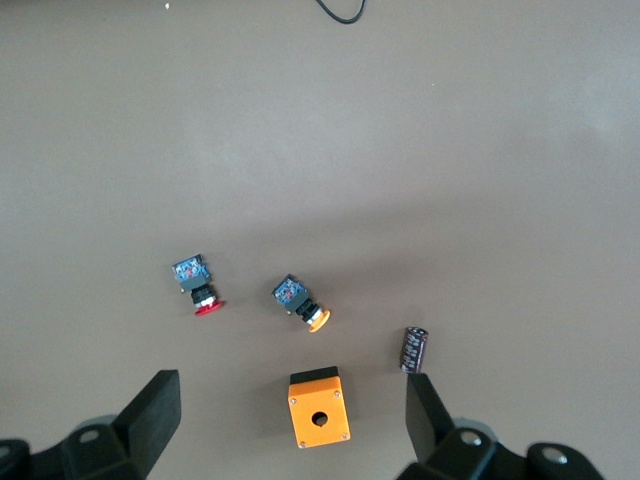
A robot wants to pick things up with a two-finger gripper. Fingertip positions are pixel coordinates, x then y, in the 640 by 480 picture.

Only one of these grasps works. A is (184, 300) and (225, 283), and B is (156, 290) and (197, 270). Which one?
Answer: A

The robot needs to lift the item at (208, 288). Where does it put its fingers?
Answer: [[178, 293], [219, 275]]

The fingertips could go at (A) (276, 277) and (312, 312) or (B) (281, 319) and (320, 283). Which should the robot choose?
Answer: B

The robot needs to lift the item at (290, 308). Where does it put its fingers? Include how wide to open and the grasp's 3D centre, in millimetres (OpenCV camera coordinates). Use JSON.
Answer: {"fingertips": [[286, 315], [315, 287]], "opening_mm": 56, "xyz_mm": [-30, 83, 539]}

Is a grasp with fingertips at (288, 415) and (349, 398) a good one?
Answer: Yes

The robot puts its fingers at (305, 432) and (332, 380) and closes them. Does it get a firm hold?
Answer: No

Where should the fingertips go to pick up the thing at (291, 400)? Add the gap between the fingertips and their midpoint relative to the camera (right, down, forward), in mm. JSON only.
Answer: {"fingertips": [[287, 411], [350, 400]], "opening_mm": 90, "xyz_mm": [-5, 230, 539]}

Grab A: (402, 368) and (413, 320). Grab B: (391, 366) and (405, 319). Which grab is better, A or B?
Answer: A

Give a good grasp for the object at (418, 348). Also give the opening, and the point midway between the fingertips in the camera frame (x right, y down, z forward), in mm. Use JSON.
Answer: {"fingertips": [[396, 341], [427, 347]], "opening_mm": 47, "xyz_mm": [129, 149, 558]}

